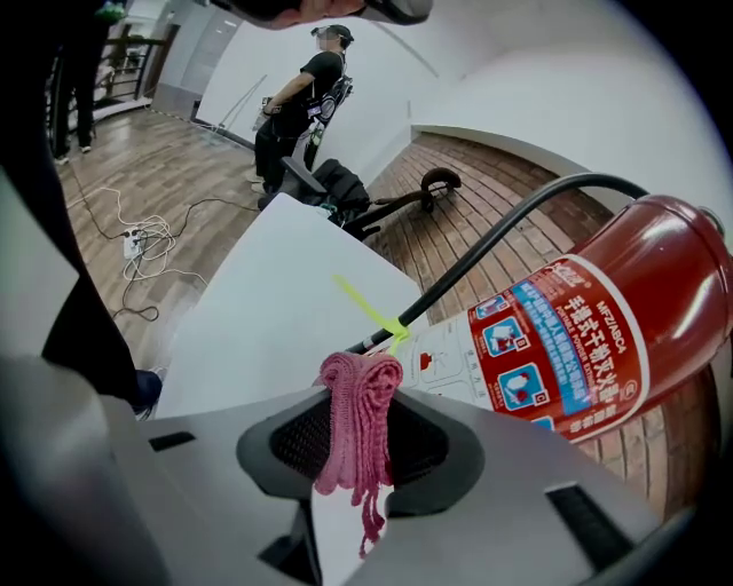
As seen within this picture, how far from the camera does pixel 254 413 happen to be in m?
0.062

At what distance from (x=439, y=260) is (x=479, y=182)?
18.40 inches

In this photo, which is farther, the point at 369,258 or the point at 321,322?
the point at 369,258

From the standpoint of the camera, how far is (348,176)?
0.984m

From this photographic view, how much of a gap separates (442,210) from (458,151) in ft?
1.870

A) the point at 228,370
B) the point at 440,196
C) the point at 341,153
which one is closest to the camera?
the point at 228,370

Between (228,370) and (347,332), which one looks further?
(347,332)

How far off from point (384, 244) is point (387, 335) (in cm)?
99.7

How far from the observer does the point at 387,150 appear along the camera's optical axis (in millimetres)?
1709

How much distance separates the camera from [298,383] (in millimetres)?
223

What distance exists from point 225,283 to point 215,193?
5.222ft

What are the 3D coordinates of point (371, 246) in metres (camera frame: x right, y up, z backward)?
(0.071, 0.409, -1.221)

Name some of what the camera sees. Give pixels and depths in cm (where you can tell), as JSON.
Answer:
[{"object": "cloth", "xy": [357, 421], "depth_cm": 8.1}, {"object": "person", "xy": [304, 99]}, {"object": "extinguisher", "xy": [594, 333]}, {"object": "yellow-green tie", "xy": [372, 311]}]

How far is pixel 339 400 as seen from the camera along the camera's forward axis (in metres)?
0.088

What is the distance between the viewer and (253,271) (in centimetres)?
25.5

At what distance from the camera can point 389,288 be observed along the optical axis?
1.736 feet

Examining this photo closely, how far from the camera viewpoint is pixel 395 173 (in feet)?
4.878

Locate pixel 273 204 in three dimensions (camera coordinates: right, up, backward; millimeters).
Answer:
(-212, 237, -357)
